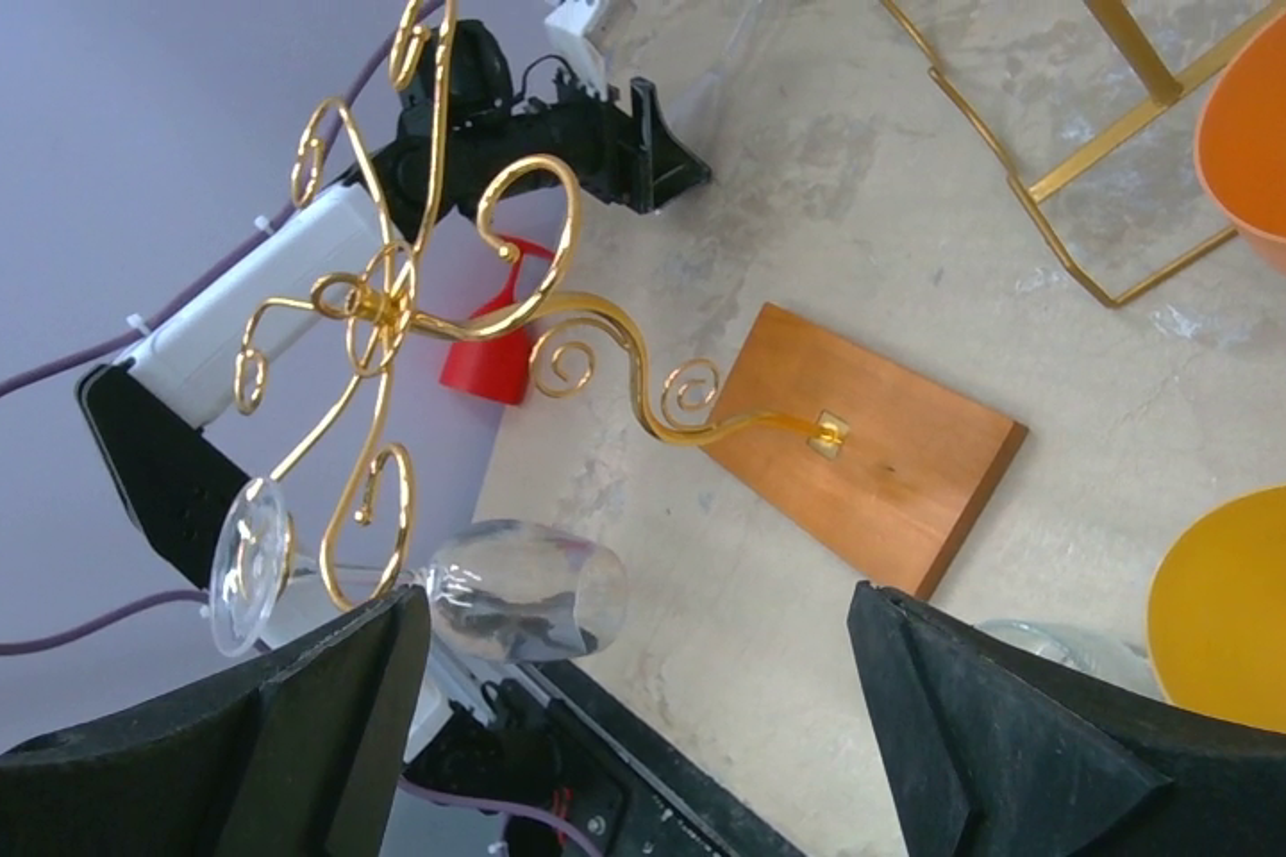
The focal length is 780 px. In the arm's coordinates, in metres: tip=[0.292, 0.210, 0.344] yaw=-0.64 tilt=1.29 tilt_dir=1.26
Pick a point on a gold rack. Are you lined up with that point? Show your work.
Gold rack: at (1165, 84)
Spot straight below the gripper: (1174, 648)
Gap right in the picture ~ 0.062 m
Gap up in the picture ~ 0.243 m
Picture right, in the arm's axes = (cos(yaw), sin(yaw)) = (cos(-0.64), sin(-0.64)) = (0.802, -0.597)
Picture up, in the arm's axes = (-sin(yaw), cos(yaw)) = (0.597, 0.802)
Move = gap right * picture right + gap up * picture up = 0.062 * (0.802, -0.597) + 0.243 * (0.597, 0.802) = (0.195, 0.158) m
Target = tip + move = (0.292, 0.210) + (0.195, 0.158) = (0.487, 0.368) m
Length of the move = sqrt(0.195**2 + 0.158**2) = 0.251 m
Lined up (within 0.02 m)? 0.251 >= 0.02, so no
